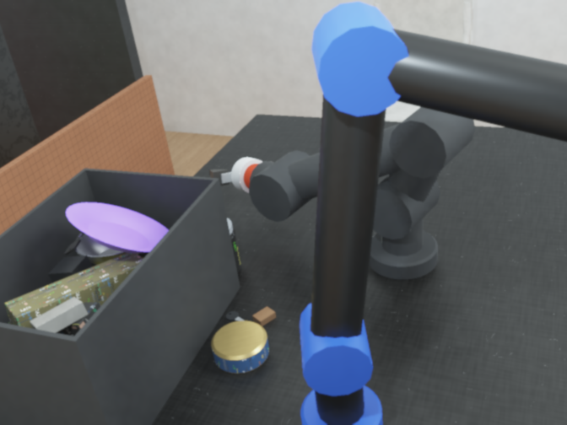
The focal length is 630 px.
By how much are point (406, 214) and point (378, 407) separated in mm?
324

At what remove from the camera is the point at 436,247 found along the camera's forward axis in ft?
3.598

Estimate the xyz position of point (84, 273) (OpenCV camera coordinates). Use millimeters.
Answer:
(-286, 88, 915)

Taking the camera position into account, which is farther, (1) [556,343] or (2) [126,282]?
(1) [556,343]

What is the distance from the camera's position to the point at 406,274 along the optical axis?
1.072 meters

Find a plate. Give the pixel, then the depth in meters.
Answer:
(116, 227), 0.993 meters

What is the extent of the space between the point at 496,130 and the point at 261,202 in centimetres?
71.3

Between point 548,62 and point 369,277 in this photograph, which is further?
point 369,277

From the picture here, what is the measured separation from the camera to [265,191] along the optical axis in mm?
1102

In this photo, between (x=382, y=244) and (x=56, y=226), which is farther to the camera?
(x=382, y=244)

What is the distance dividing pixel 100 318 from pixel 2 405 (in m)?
0.230

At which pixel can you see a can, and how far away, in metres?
[240, 346], 0.939 metres

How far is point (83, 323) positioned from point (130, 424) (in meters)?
0.146

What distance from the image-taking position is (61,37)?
2168mm

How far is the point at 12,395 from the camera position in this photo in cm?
82.5

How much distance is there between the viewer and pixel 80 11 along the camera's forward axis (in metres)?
2.080

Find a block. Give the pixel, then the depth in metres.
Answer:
(264, 316), 1.028 metres

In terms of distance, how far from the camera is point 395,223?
1.032 m

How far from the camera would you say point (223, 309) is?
1.062 m

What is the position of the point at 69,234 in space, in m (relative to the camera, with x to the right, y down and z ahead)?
(-0.359, 0.036, 1.066)
